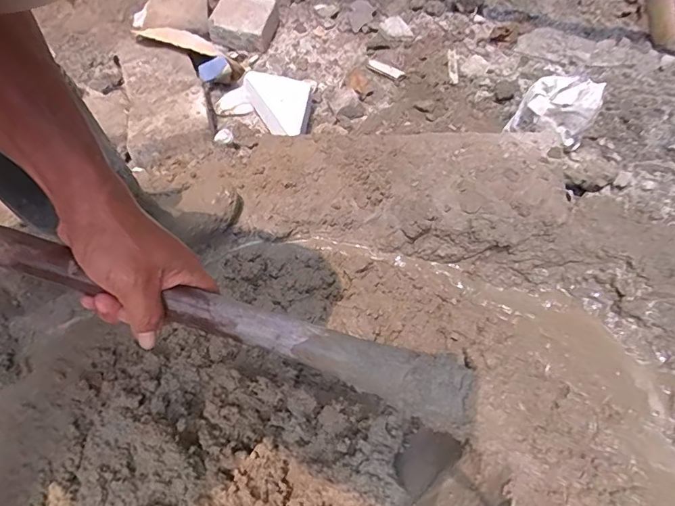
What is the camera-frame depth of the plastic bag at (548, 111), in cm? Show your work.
Opposite edges: (502, 131), (605, 83)
Physical size parallel to the image plane: about 22.5 cm
Size in pixels = sqrt((605 - 502)^2 + (131 - 83)^2) = 114 px
Focal length: about 460 px
Depth = focal length * physical size / size in pixels = 460 * 22.5 / 114 = 90.8 cm
